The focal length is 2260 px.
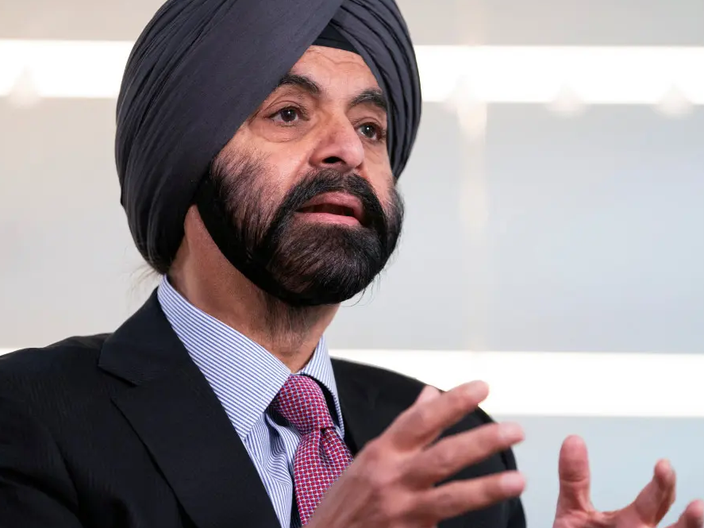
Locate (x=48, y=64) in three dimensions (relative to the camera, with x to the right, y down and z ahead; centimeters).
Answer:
(-75, -49, 552)

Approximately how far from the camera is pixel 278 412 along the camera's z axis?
2.98m

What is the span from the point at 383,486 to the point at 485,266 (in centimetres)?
358

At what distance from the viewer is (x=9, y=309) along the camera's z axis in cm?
537

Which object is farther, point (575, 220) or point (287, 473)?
point (575, 220)

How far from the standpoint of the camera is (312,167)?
2962 millimetres

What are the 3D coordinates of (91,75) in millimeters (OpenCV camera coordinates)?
(-642, -464, 5551)

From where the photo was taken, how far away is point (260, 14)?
10.1 ft

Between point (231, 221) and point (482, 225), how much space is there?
2592mm

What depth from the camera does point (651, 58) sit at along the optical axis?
18.6ft

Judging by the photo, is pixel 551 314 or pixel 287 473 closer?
pixel 287 473

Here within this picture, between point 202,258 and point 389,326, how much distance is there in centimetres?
242

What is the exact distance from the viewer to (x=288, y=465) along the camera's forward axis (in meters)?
2.91

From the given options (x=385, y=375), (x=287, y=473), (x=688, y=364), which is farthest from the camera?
(x=688, y=364)

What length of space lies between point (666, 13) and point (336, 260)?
9.76ft

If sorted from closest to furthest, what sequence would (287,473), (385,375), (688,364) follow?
(287,473)
(385,375)
(688,364)

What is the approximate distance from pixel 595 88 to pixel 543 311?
58 cm

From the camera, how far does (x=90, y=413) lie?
2775mm

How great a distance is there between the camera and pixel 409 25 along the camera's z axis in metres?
5.59

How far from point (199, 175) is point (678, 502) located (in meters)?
2.65

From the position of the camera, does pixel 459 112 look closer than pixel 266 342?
No

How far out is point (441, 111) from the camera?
18.4 feet

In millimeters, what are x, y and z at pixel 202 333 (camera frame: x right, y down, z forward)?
(-201, 93, 3039)
